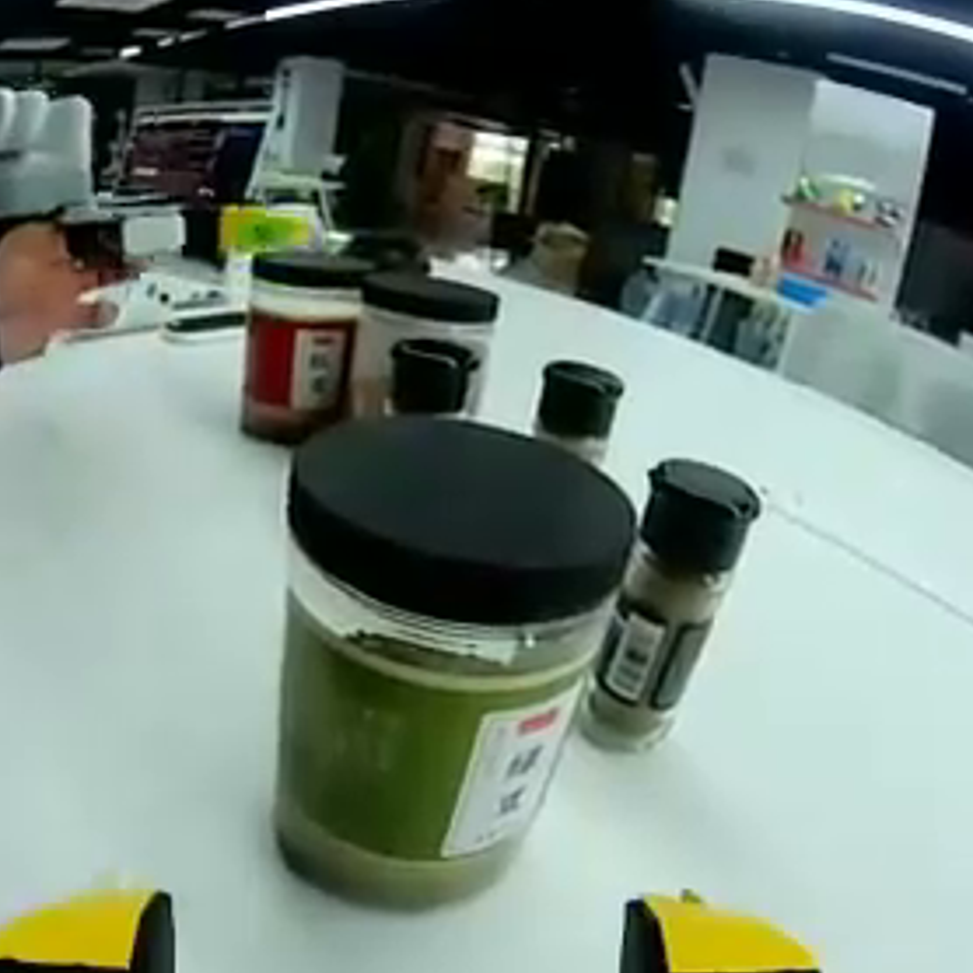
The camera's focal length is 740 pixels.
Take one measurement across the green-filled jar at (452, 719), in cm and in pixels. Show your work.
Physical size ≈ 13.7 cm
Edges: (446, 899), (464, 417)
Size in the image = √((464 - 446)² + (899 - 417)²) = 482 px
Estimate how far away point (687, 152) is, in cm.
452.6
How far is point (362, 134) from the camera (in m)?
5.165
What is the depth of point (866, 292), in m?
3.156
